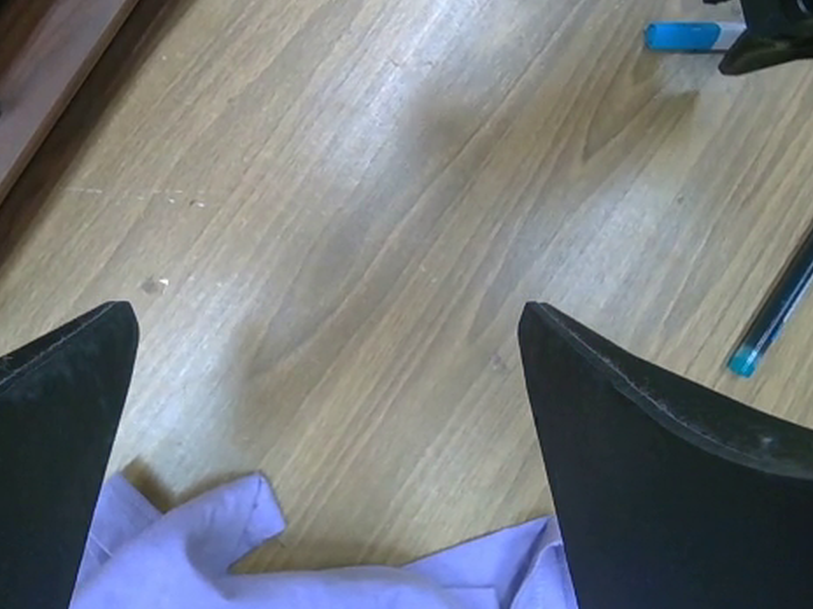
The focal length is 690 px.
Operator: Is the purple cloth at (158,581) sitting left or right of the fingertips?
Robot: left
